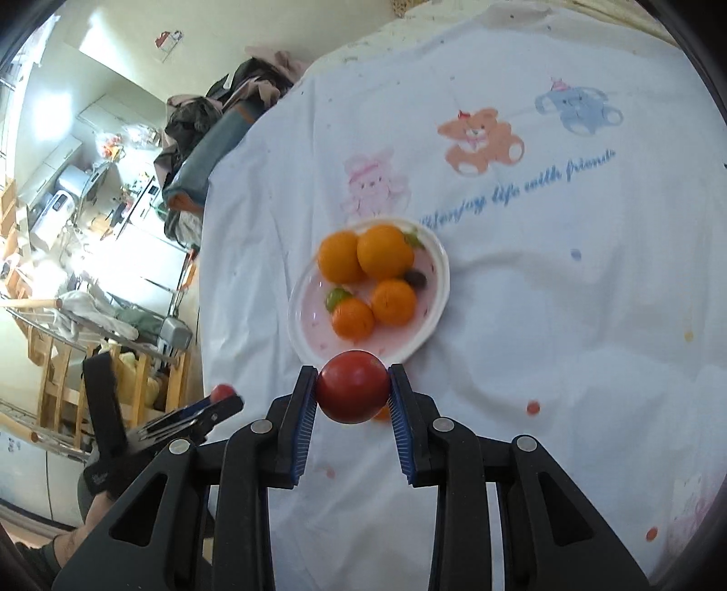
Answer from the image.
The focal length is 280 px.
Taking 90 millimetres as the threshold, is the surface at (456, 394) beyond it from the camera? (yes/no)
yes
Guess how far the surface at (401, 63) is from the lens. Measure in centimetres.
It's about 48.5 centimetres away.
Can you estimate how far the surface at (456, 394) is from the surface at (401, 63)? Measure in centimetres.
~70.8 centimetres
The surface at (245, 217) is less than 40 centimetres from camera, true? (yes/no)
no
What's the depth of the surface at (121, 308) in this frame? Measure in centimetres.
Roughly 177.9 centimetres from the viewpoint.
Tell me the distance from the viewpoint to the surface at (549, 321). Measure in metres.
It's roughly 0.186 metres from the lens.
